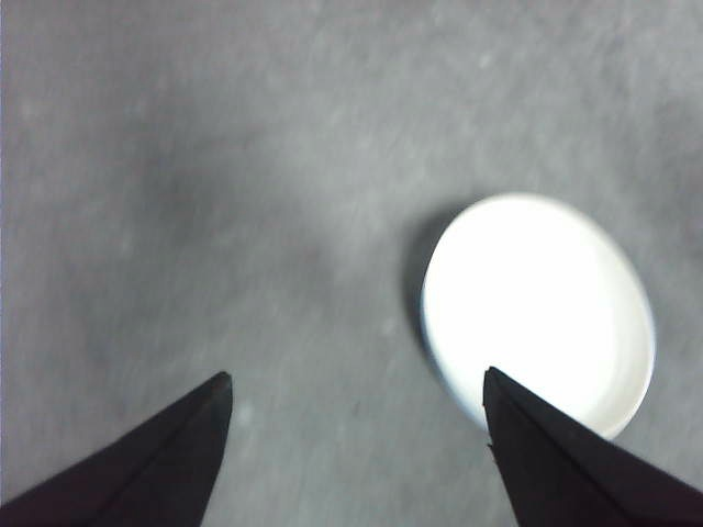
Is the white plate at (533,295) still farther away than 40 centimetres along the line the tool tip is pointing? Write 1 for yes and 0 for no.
0
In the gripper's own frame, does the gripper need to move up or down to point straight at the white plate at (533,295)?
down
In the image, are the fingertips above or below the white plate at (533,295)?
below
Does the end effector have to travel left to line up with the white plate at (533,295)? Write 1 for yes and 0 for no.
0
